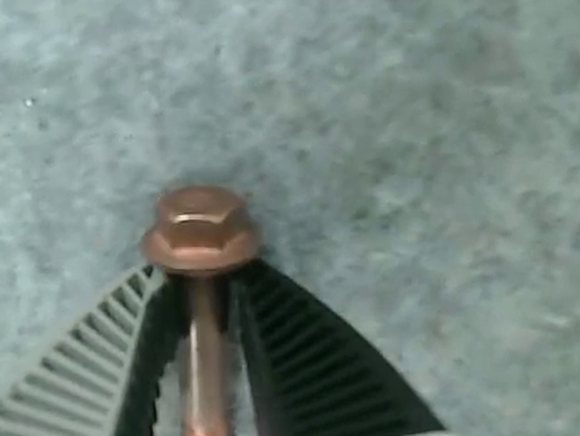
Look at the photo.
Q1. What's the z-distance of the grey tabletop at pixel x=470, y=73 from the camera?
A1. The range from the camera to the grey tabletop at pixel x=470, y=73 is 108 mm.

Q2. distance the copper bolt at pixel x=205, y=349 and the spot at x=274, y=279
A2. The segment joining the copper bolt at pixel x=205, y=349 and the spot at x=274, y=279 has a length of 20 mm.

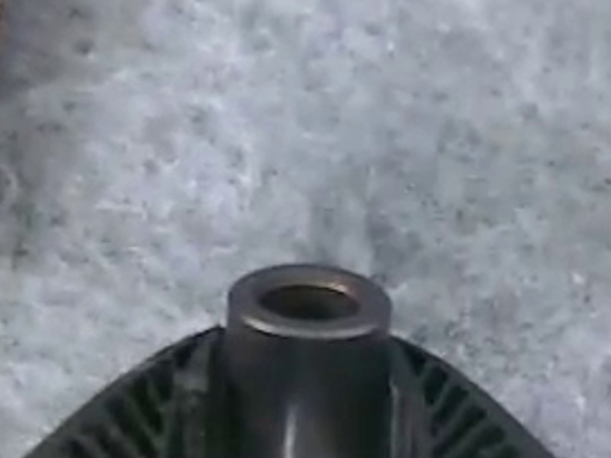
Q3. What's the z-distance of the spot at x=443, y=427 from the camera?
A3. The range from the camera to the spot at x=443, y=427 is 109 mm.

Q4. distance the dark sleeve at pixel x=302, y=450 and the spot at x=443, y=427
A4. The segment joining the dark sleeve at pixel x=302, y=450 and the spot at x=443, y=427 has a length of 16 mm.

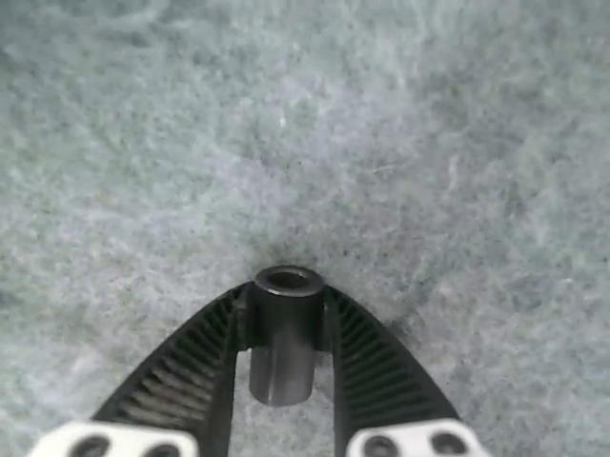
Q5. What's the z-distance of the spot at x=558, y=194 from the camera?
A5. The range from the camera to the spot at x=558, y=194 is 118 mm.

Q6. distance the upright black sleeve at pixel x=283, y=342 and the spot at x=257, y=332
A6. The segment joining the upright black sleeve at pixel x=283, y=342 and the spot at x=257, y=332 has a length of 8 mm.

